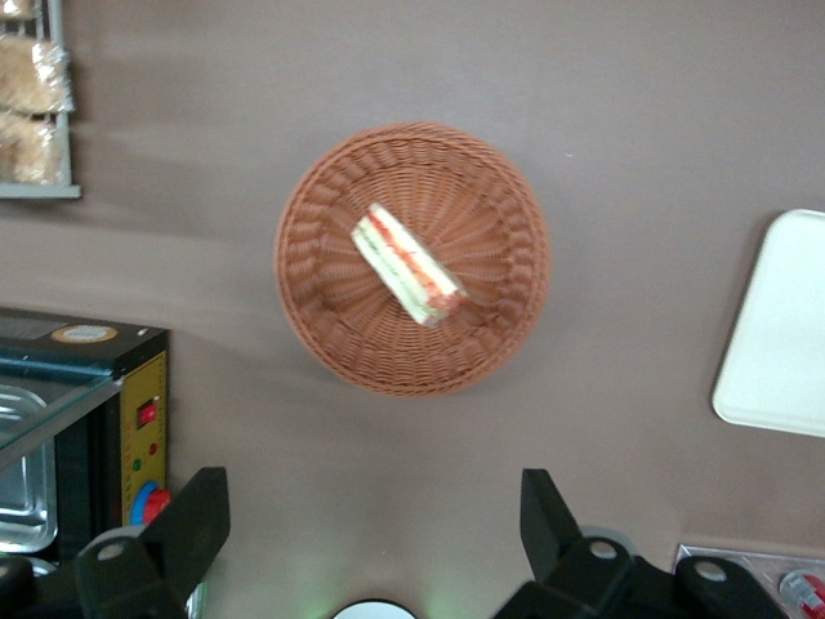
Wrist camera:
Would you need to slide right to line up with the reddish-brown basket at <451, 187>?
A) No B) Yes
B

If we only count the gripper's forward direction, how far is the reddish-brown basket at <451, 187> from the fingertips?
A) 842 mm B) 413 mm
B

